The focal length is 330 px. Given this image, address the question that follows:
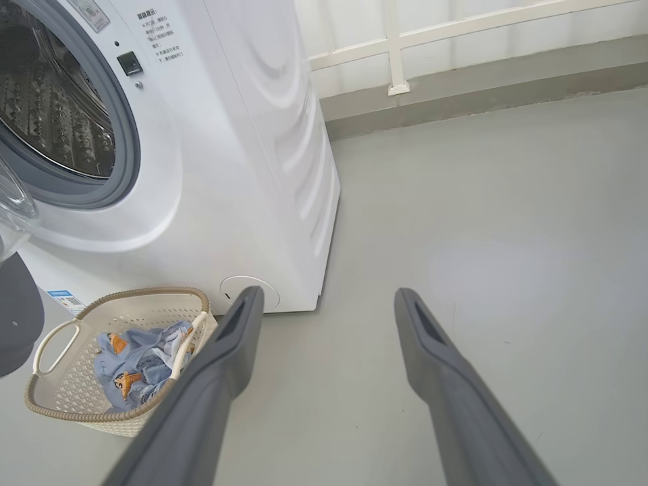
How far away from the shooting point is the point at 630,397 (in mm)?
390

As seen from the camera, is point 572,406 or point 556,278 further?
point 556,278

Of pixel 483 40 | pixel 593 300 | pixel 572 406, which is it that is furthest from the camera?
pixel 483 40

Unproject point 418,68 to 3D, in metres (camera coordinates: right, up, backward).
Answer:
(0.336, 0.623, -1.197)

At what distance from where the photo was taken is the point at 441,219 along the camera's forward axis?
712 millimetres

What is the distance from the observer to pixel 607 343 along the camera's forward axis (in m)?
0.442

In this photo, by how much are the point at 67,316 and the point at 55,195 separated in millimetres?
441

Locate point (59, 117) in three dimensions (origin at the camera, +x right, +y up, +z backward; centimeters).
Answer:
(-48.8, 23.3, -59.8)

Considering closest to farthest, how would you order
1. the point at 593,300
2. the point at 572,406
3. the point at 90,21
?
the point at 90,21 → the point at 572,406 → the point at 593,300

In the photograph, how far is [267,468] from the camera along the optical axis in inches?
17.27

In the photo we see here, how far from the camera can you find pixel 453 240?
0.658 metres

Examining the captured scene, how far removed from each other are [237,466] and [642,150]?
0.968m

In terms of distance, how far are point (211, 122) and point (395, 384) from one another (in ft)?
1.369

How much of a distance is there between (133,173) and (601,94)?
3.838 feet

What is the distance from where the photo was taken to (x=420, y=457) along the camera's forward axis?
1.325 feet

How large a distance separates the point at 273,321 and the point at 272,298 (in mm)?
72

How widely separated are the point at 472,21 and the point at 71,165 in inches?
44.09

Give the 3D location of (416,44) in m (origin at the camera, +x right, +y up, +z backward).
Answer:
(0.296, 0.632, -1.065)

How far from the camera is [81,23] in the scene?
1.094 feet

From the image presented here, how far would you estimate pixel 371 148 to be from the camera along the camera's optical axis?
1042 millimetres

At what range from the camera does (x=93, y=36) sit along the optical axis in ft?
1.114

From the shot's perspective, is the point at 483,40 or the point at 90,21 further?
the point at 483,40

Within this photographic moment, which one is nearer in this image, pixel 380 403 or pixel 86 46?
pixel 86 46
